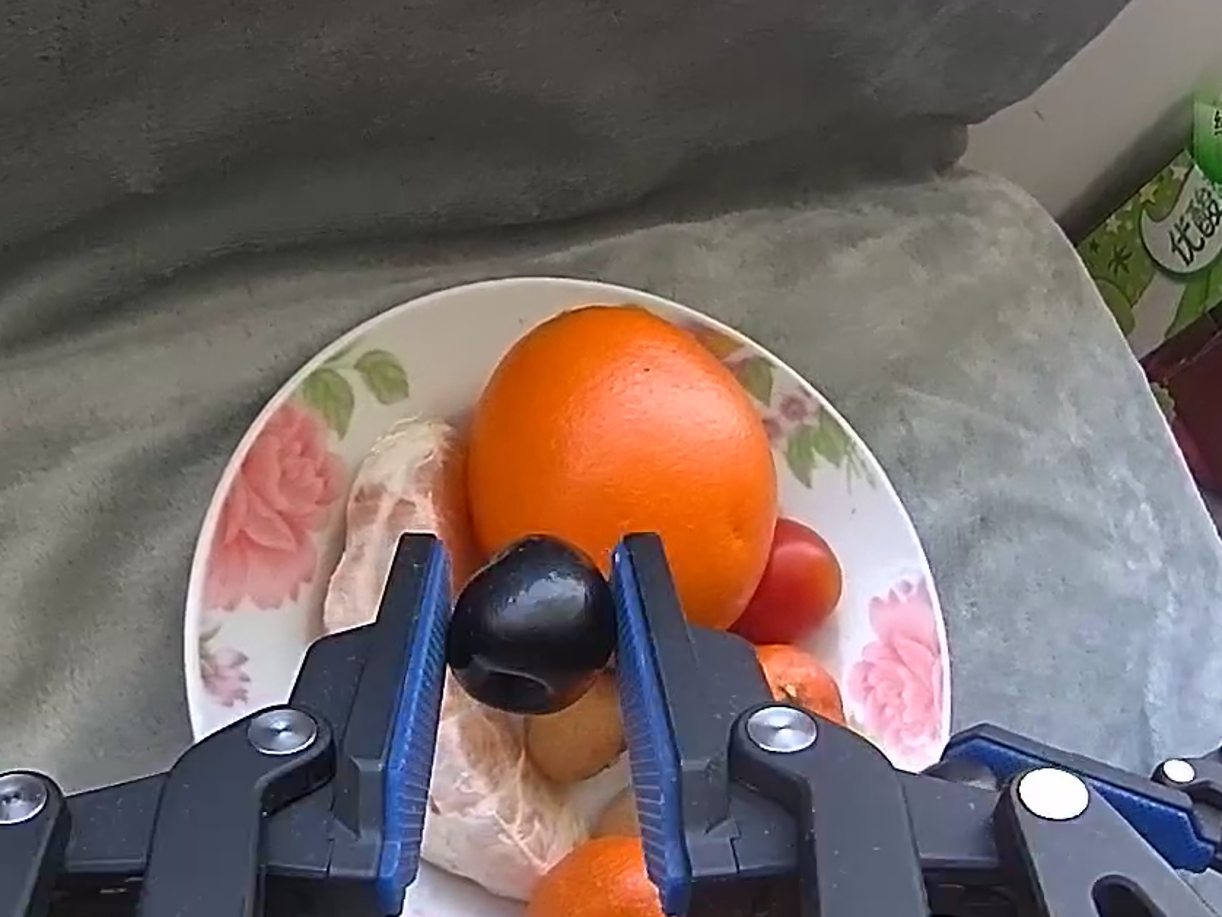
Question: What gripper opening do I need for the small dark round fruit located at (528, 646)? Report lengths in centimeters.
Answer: 2.1 centimeters

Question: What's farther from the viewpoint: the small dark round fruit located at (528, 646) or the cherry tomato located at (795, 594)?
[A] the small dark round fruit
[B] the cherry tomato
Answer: B

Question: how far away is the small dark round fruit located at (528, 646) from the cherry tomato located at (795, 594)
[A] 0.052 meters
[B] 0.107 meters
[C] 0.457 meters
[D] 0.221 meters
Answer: B

